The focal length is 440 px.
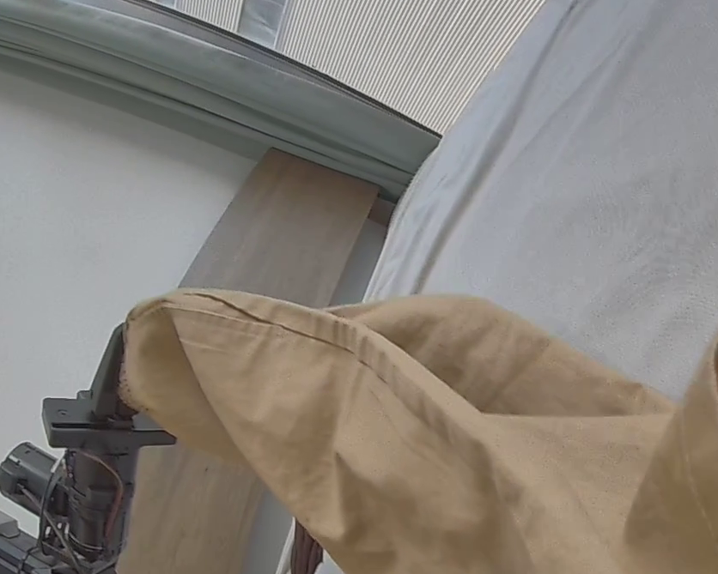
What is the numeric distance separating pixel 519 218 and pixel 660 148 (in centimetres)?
18.2

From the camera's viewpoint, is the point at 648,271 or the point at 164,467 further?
the point at 164,467

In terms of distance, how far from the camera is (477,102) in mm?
1008

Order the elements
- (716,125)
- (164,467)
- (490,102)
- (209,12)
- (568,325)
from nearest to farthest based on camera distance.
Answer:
(716,125), (568,325), (490,102), (164,467), (209,12)

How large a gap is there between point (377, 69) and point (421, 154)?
0.289 metres

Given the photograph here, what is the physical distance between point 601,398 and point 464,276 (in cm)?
32.5

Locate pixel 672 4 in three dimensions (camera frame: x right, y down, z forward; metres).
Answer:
(0.234, -0.248, 0.281)

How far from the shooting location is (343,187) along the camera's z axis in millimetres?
1502

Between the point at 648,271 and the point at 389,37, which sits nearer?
the point at 648,271

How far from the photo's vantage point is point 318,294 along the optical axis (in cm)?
127.9

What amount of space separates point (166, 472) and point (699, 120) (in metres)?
1.107

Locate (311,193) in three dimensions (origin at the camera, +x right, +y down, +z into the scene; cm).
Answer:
(-15.5, -29.6, 146.0)

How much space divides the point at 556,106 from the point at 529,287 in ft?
0.808

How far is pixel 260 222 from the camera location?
4.484 ft

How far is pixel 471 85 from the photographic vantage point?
123.8 centimetres

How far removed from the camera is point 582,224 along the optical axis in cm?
27.9

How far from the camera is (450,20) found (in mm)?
1123

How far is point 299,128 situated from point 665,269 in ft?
4.450

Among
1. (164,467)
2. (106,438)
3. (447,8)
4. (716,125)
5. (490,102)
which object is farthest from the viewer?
(447,8)

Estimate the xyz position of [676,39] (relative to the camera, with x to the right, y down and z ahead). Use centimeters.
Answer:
(21.2, -19.3, 25.3)

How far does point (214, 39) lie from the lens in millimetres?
1372

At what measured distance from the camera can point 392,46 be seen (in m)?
1.248

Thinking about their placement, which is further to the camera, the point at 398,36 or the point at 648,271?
the point at 398,36
